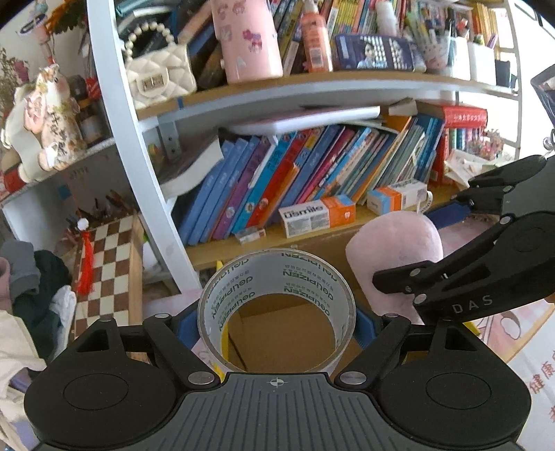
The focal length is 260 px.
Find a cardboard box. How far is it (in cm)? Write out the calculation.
Pixel: (328, 212)
Edges: (315, 200), (322, 229)
Size in the image = √((322 - 315)² + (229 - 200)²) = 30 px
Actual size ≈ 6.0 cm
Distance from the camera = focal length × actual size / size in the image = 260 × 6.0 / 30 = 52.0 cm
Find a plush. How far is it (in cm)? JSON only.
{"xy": [398, 238], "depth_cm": 17.0}
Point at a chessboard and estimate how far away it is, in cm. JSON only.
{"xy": [116, 293], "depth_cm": 35.2}
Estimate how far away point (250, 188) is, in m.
0.49
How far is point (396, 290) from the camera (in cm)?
15.8
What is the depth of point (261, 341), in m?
0.36
